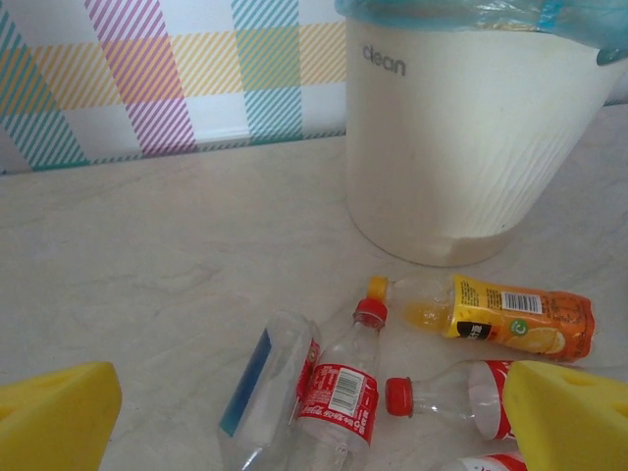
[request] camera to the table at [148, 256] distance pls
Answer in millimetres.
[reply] Approx. 468 mm
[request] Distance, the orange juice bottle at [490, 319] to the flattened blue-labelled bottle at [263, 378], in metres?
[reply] Approx. 0.210 m
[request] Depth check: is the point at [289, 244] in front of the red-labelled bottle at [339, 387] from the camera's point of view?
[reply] Nope
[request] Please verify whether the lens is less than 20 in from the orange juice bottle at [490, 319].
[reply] Yep
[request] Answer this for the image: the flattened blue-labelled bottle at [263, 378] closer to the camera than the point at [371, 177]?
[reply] Yep
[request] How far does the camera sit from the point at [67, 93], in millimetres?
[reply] Approx. 535 mm
